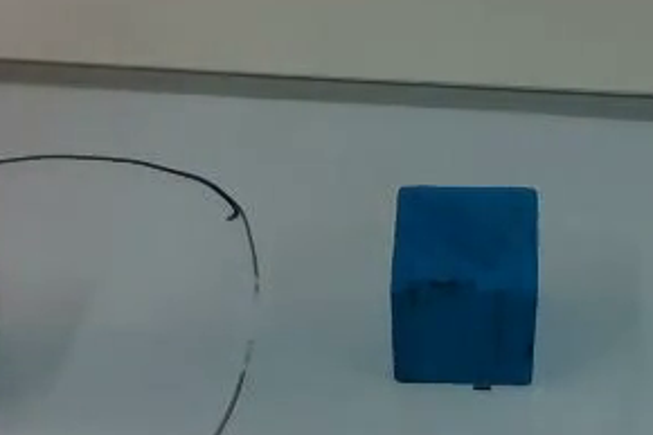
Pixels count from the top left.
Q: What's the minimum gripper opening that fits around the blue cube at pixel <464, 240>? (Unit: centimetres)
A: It's about 4.8 cm across.
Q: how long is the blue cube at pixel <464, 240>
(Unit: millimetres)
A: It's 69 mm long.
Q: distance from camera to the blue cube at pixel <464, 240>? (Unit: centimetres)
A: Estimated at 46.5 cm.
